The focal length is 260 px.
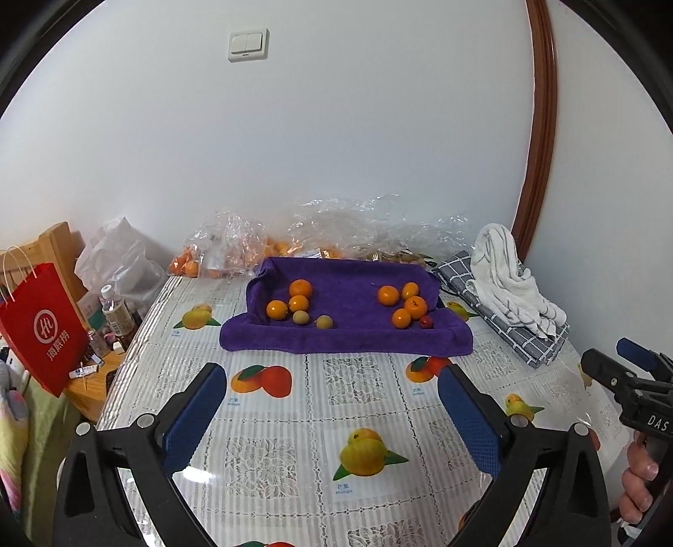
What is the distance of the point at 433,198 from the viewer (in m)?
0.603

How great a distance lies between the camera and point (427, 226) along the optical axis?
1.726 ft

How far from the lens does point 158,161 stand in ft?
1.551

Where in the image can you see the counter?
[295, 421]

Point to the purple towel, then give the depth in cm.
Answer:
(345, 333), 36.4 cm

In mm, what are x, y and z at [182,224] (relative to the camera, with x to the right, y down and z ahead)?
(-391, -177, 579)

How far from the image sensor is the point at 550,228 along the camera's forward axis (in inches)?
21.11

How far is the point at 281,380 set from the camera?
1.080ft

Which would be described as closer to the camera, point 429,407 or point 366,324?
point 429,407

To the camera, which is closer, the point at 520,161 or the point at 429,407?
the point at 429,407

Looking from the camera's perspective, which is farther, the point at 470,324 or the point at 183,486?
the point at 470,324

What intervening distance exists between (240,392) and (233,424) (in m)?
0.049

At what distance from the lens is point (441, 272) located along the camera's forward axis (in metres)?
0.541

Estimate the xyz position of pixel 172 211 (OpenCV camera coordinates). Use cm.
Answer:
(-41.4, -21.0, 55.3)

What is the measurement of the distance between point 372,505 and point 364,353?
0.223m

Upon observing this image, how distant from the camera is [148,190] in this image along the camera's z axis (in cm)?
50.9

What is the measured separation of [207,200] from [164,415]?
1.997 feet

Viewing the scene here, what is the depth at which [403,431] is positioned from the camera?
27.5 cm

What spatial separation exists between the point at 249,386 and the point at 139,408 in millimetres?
168
